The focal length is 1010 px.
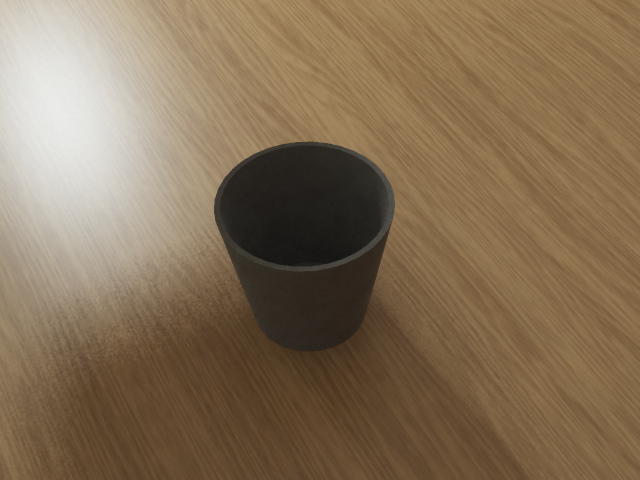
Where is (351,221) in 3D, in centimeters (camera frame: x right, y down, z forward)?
(1.7, -1.0, 55.3)

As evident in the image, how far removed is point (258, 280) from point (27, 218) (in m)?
0.197

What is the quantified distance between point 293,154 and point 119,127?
184 millimetres

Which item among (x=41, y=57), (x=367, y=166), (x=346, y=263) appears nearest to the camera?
(x=346, y=263)

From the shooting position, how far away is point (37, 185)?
2.094 feet

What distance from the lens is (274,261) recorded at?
57.3cm

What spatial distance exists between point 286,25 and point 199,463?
366mm

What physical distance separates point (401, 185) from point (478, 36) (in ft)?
0.541

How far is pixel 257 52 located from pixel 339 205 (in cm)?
21.5

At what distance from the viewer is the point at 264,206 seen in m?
0.549

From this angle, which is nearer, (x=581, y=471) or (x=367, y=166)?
(x=581, y=471)

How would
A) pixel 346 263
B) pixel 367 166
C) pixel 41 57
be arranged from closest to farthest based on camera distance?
pixel 346 263 → pixel 367 166 → pixel 41 57

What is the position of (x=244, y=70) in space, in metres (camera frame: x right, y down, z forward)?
(-0.053, -0.120, 0.711)

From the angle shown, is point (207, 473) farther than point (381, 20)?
No

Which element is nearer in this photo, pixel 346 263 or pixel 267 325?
pixel 346 263

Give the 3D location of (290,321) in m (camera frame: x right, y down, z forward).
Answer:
(-0.015, 0.042, 0.519)

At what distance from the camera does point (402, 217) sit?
0.611m

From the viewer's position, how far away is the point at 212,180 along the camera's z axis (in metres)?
0.637

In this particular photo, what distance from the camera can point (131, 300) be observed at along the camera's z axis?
573mm

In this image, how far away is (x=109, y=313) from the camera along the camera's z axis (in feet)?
1.860

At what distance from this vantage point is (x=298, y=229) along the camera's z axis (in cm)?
56.8

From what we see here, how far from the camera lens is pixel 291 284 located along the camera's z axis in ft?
1.595

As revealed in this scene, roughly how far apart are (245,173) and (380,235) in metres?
0.085
